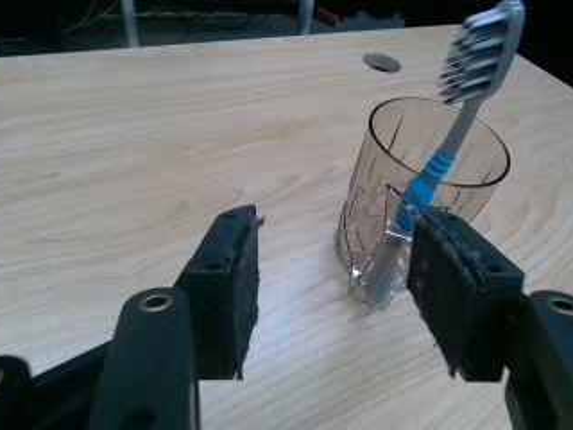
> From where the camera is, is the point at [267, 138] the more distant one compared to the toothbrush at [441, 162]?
Yes
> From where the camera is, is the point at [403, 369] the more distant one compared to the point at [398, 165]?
Yes
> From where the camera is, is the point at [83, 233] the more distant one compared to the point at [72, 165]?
No
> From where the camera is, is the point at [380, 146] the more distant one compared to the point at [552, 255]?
No
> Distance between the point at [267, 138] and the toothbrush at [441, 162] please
~22.0 cm
